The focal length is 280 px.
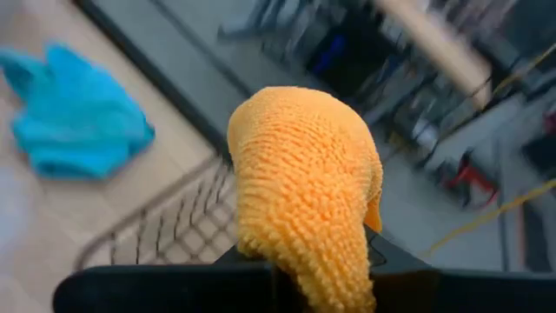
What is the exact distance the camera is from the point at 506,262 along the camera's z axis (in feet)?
8.249

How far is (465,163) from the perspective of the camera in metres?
2.559

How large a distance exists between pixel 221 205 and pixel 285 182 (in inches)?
13.13

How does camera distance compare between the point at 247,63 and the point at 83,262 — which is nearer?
the point at 83,262

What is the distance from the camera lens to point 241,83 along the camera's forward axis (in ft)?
6.273

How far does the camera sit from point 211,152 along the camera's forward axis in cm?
42.5

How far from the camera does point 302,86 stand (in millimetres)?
2278

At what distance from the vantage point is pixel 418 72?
6.630 ft

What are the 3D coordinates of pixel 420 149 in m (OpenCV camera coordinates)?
(1.220, -0.074, 2.423)

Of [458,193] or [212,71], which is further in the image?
[458,193]

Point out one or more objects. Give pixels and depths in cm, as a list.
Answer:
- orange towel (303, 191): 6.7 cm

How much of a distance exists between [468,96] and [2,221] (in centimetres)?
202.1

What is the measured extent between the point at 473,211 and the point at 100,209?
3200 mm

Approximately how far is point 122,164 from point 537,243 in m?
4.178

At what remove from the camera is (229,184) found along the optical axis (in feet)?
1.352

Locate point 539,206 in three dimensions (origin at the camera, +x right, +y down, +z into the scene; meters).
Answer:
(3.482, 0.651, 3.739)

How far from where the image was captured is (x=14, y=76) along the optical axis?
0.303 metres

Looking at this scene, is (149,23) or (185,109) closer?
(185,109)
